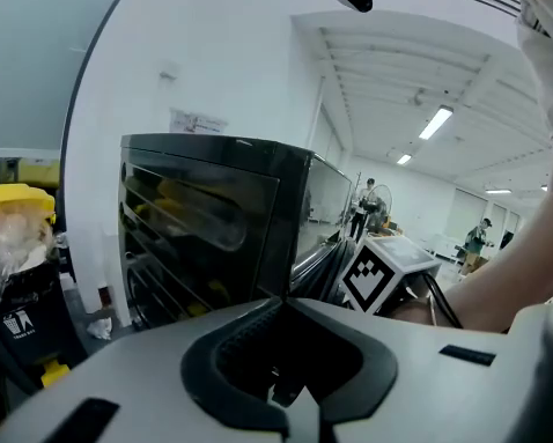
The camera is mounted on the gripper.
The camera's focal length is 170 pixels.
closest to lens, point column 386, row 140 or point column 381, row 149: Point column 386, row 140
point column 422, row 154 z distance from camera: 3.7 m
3D dist point column 370, row 292 to point column 422, row 154: 5.5 m
point column 352, row 125 camera depth: 3.9 m
point column 391, row 181 / point column 381, row 149 distance: 1.0 m
range to point column 391, row 181: 4.8 m
viewer distance to point column 435, row 160: 3.6 m
